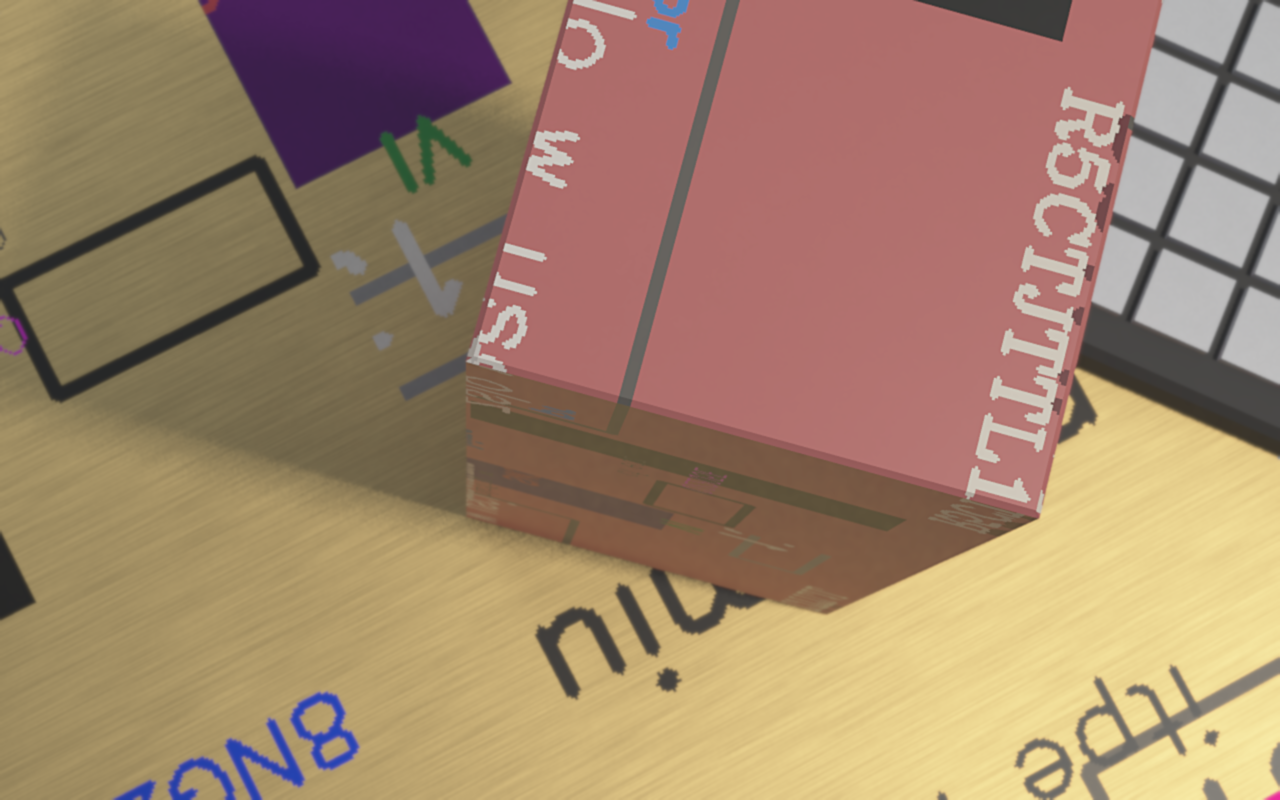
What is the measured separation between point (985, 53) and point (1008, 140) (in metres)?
0.012

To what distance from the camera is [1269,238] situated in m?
0.493

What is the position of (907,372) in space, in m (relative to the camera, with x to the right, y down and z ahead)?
(0.034, -0.003, 0.309)

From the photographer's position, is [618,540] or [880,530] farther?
[618,540]

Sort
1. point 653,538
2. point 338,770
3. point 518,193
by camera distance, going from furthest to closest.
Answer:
1. point 338,770
2. point 653,538
3. point 518,193

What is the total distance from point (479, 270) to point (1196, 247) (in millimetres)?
145

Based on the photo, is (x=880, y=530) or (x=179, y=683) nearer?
(x=880, y=530)

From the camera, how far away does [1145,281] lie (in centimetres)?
49.3

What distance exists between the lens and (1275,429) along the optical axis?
0.491m

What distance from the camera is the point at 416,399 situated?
1.618 ft

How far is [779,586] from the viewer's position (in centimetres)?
46.3

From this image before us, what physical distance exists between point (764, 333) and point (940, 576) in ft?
0.645

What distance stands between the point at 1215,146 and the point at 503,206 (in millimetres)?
145

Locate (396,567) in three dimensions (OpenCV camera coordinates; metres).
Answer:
(-0.049, 0.034, 0.488)

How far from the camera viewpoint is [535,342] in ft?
1.006

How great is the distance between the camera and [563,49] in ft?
1.026

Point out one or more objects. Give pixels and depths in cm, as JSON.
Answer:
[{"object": "box", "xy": [799, 282], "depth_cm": 31.0}]

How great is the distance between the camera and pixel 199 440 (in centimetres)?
48.9
